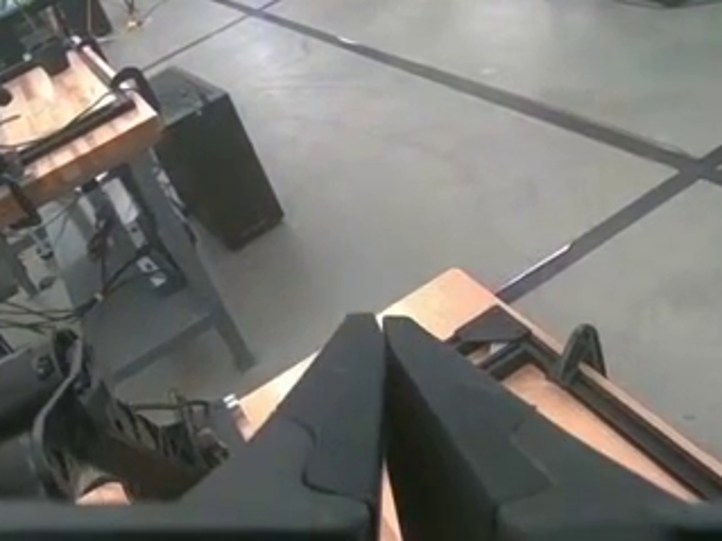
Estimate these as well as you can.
1. please estimate depth for the spot at pixel (x=442, y=281)
(a) 1.8 feet
(b) 3.2 feet
b
2. Does the spot at pixel (x=528, y=78) sit beyond the 30 feet mark from the camera?
(a) Yes
(b) No
b
3. Distance of the spot at pixel (x=313, y=182) from the lens?
(a) 25.8 feet
(b) 10.0 feet
(c) 16.1 feet
b
4. The spot at pixel (x=442, y=281) from the spot at pixel (x=528, y=78), distance?
(a) 11.6 feet
(b) 8.1 feet
(c) 24.0 feet
(d) 16.7 feet
b
5. What's the length of the vector from the spot at pixel (x=238, y=376) to the spot at pixel (x=564, y=232)?
(a) 1.1 feet
(b) 2.4 feet
(c) 1.6 feet
(d) 3.6 feet
d
6. Say the depth of the spot at pixel (x=564, y=232).
(a) 4.8 feet
(b) 12.2 feet
(c) 7.7 feet
(d) 19.3 feet
c
